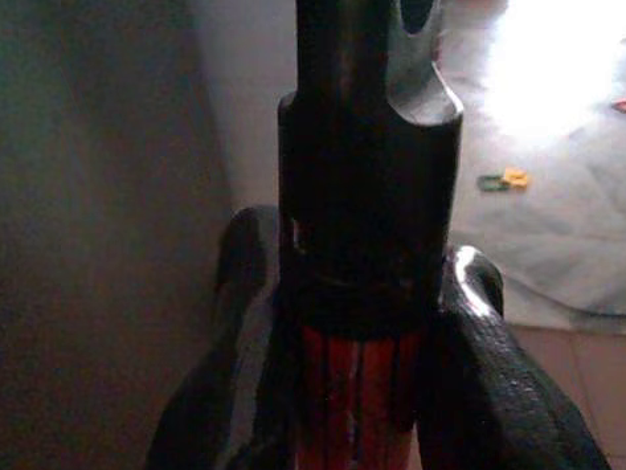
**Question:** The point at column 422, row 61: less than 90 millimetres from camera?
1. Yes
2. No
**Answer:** 1

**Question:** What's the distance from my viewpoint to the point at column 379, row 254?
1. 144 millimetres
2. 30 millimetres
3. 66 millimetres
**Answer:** 3

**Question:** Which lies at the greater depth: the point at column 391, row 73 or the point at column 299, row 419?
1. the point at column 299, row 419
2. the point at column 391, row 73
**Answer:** 1

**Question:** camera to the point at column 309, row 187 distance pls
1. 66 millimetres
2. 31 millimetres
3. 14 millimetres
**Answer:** 1

